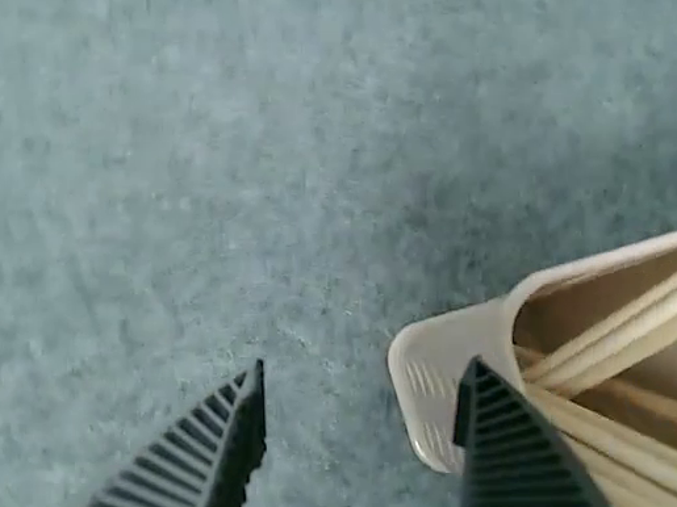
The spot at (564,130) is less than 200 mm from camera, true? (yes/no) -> No.
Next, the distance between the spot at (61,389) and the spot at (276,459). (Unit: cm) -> Approximately 10.8 cm.
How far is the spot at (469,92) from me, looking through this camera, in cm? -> Approximately 32.6 cm.
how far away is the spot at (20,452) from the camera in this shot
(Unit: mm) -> Approximately 272 mm.
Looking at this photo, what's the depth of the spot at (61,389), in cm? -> Approximately 27.9 cm.
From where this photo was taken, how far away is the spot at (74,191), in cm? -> Approximately 30.0 cm.
